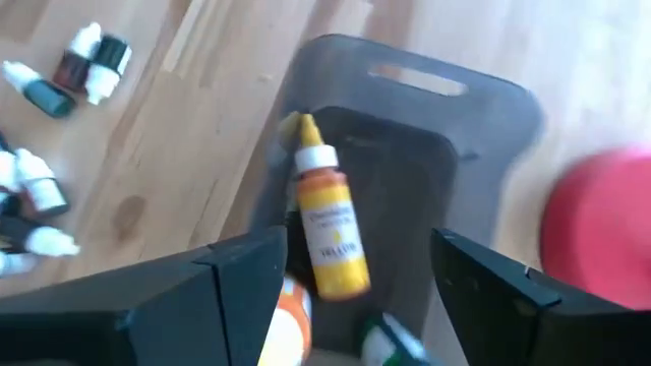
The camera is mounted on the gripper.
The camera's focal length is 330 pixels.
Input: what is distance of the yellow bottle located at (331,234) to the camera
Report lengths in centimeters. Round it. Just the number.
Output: 20
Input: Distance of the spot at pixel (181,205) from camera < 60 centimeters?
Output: yes
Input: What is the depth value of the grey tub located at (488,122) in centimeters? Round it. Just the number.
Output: 26
